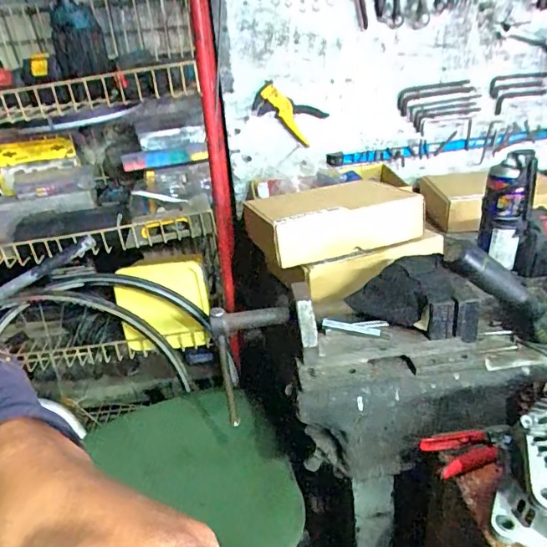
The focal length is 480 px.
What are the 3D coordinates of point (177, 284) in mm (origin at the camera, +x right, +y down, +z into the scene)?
(-214, 25, 1084)

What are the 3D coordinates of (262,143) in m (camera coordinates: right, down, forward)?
(-0.027, -0.317, 1.180)

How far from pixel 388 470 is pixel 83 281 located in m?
0.683

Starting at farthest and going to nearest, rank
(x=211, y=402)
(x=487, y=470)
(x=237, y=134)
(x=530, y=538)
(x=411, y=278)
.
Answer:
(x=237, y=134) > (x=211, y=402) > (x=411, y=278) > (x=487, y=470) > (x=530, y=538)

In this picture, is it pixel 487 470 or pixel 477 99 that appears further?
pixel 477 99

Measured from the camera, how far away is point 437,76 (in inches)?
45.97

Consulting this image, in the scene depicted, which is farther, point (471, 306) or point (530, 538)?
point (471, 306)

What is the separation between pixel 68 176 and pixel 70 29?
308 mm

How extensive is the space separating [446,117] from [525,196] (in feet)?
1.677

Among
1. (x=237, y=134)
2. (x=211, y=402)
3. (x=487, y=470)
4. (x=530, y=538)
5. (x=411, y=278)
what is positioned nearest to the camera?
(x=530, y=538)

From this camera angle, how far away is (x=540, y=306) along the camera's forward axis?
694 millimetres

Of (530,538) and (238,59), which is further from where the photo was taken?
(238,59)

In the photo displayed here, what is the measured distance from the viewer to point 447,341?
0.680 m

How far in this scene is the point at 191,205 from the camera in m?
0.967

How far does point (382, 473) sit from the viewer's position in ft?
2.327

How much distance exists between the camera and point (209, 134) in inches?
36.33

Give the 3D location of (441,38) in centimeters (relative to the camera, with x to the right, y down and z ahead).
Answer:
(38.8, -54.3, 112.3)

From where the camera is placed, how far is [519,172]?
790 mm

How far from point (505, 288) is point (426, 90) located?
0.672 metres

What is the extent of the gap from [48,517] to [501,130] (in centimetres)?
138.4

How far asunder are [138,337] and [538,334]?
0.804m

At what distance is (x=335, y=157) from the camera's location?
3.984 ft

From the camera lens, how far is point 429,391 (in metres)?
0.669
